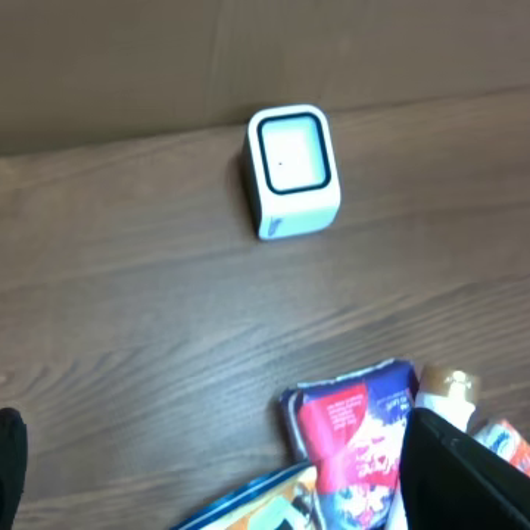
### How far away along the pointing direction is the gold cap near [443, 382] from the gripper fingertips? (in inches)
It's 10.1 inches.

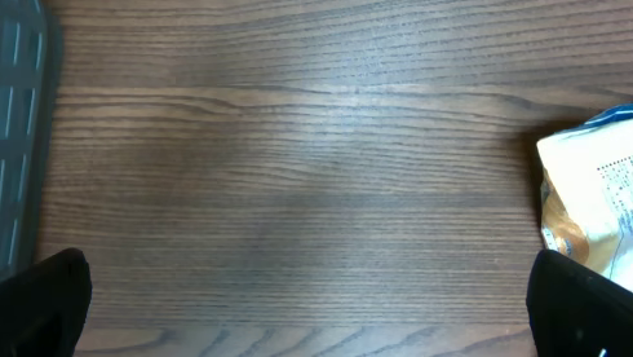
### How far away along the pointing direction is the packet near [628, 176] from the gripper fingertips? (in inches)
It's 6.1 inches.

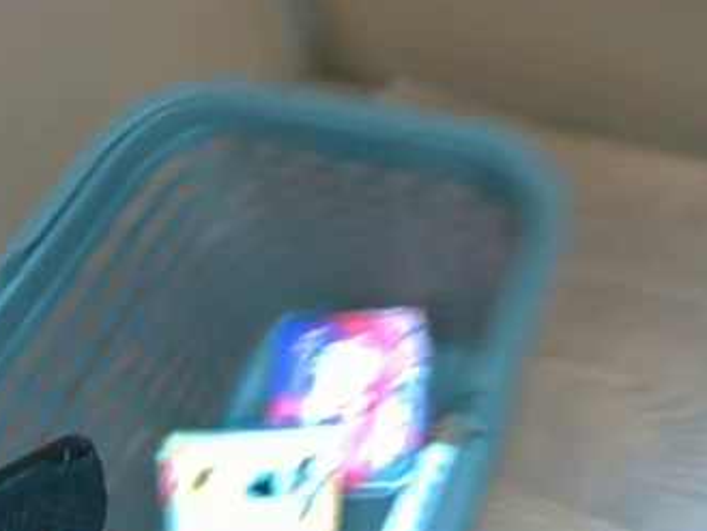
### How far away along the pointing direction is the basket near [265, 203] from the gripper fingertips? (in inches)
It's 15.7 inches.

